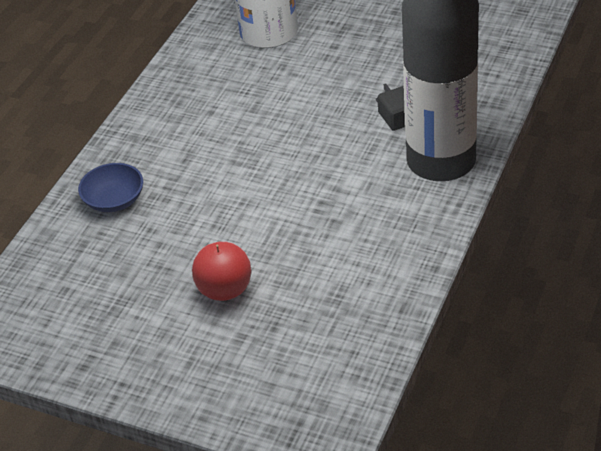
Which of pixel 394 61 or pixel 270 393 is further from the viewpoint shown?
pixel 394 61

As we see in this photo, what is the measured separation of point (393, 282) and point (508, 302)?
0.856 metres

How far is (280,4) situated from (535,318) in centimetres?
81.1

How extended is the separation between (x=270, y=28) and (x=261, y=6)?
40 mm

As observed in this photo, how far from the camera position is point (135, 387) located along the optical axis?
1.424m

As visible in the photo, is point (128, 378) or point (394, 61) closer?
point (128, 378)

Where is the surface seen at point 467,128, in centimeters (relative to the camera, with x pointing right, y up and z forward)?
(20.1, 11.7, 157.0)

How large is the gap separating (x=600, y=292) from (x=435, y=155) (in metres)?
0.841

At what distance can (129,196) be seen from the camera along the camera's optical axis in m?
1.637

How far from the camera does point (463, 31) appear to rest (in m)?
1.463

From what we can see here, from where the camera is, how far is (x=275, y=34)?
181.7cm

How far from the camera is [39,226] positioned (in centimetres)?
161.7

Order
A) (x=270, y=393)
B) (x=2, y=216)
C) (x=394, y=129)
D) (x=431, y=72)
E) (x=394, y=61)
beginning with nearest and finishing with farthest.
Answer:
(x=270, y=393) → (x=431, y=72) → (x=394, y=129) → (x=394, y=61) → (x=2, y=216)

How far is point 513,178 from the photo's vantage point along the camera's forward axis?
2.540 metres

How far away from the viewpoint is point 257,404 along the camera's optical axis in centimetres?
139.4

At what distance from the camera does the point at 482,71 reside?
5.783 ft

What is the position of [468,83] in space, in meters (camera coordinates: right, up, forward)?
(0.196, 0.166, 1.521)
